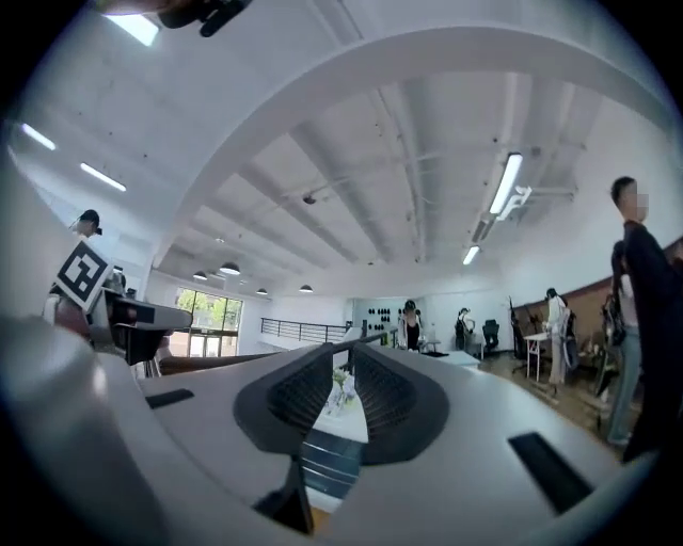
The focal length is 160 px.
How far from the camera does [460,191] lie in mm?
2560

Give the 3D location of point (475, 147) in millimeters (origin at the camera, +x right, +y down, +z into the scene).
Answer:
(1938, -1796, 1654)

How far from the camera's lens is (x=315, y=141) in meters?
2.09

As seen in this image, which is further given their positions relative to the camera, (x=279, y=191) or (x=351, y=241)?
(x=351, y=241)

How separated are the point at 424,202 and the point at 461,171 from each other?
992 millimetres

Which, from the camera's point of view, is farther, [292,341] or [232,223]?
[292,341]

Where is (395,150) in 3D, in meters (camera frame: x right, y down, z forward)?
(0.751, -1.754, 2.034)

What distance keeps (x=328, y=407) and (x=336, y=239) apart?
5.20m

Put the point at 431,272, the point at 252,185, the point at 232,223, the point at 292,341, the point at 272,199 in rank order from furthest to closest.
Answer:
the point at 292,341
the point at 431,272
the point at 232,223
the point at 272,199
the point at 252,185

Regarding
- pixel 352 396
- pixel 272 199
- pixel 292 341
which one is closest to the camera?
pixel 352 396

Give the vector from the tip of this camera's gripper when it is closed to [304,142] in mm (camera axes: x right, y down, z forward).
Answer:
(-602, -1963, 1931)

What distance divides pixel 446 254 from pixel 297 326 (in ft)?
23.75

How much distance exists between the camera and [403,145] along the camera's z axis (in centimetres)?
185.9

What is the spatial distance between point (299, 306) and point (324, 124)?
292.84 inches

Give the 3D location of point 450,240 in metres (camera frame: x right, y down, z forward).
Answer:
(3.217, -0.849, 4.350)

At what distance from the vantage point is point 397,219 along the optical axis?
388.7 centimetres

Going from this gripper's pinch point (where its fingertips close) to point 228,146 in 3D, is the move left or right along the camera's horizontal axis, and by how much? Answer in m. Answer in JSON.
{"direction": "left", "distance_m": 0.744}

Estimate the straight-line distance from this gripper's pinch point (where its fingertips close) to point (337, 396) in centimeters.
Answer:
29.3

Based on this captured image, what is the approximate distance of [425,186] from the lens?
2.65 m

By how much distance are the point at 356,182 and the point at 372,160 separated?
0.59 meters

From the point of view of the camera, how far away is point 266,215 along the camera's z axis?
4.07 m

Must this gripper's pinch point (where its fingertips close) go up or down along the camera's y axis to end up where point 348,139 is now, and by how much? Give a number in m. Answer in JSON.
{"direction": "up", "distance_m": 1.985}

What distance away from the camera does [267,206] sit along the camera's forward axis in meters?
3.68

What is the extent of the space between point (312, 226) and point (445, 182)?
343.2 cm

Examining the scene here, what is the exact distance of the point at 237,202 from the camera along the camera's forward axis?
348.5cm

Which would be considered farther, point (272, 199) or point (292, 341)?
point (292, 341)

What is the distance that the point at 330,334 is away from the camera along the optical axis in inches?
270.57
